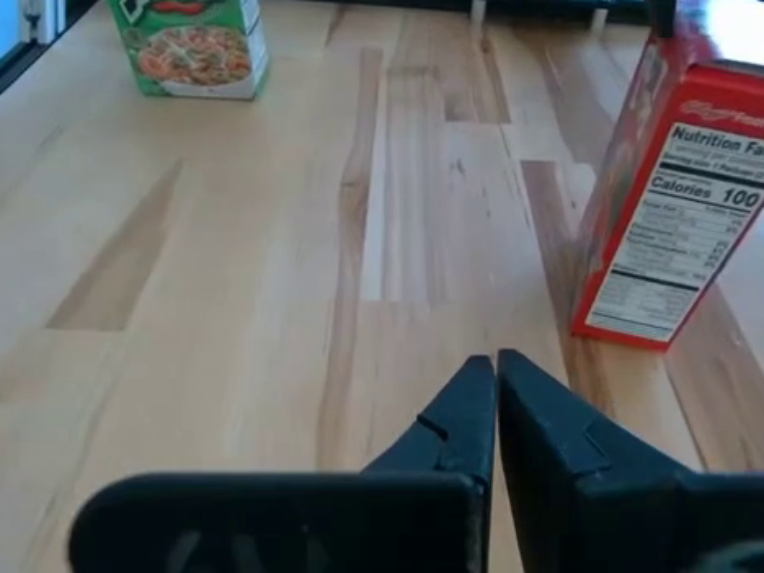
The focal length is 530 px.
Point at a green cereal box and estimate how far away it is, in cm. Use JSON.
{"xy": [188, 25], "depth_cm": 30.2}
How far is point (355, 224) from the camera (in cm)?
27.0
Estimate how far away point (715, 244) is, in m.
0.183
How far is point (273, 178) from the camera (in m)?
0.289
